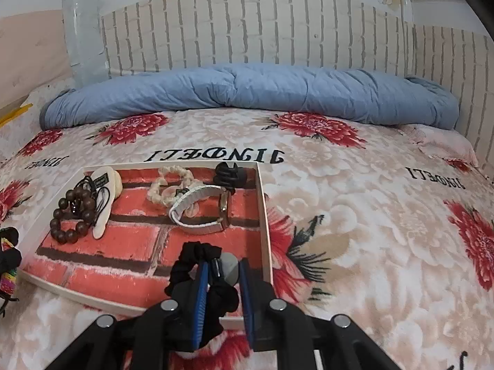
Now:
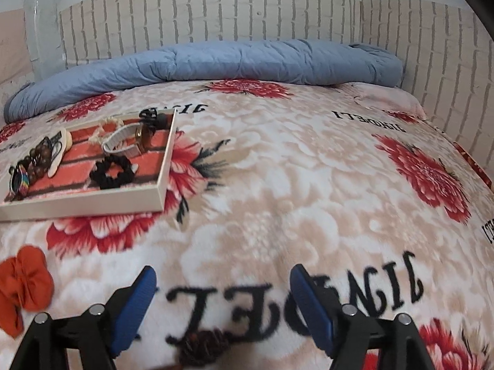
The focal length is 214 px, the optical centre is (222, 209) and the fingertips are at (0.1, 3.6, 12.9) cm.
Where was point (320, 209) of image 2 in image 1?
[413, 321]
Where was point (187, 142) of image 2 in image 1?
[276, 214]
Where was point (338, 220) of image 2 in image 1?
[424, 330]
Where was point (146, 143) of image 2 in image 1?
[228, 214]
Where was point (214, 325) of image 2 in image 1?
out of view
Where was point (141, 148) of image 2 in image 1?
[224, 224]
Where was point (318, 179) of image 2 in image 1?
[412, 280]
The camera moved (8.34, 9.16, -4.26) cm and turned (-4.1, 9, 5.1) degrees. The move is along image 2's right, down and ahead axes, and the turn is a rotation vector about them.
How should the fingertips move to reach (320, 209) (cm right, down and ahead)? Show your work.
In image 1: (413, 321)
Lens distortion: too large to triangulate
Depth by eye ≈ 21.3 cm
Right of the camera ≈ 10.6 cm
Down from the camera ≈ 0.0 cm
Offset = (right, down, depth) - fingertips = (10.6, 0.0, 21.3) - (0.1, 3.6, 12.9) = (10.5, -3.6, 8.4) cm
Is that point where the fingertips would close? no
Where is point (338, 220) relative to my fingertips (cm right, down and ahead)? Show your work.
In image 1: (424, 330)
Lens distortion: too large to triangulate
Depth by eye ≈ 20.2 cm
Right of the camera ≈ 12.3 cm
Down from the camera ≈ 1.1 cm
Offset = (right, down, depth) - fingertips = (12.3, 1.1, 20.2) - (0.1, 3.6, 12.9) = (12.2, -2.5, 7.3) cm
Is that point where the fingertips would close? no
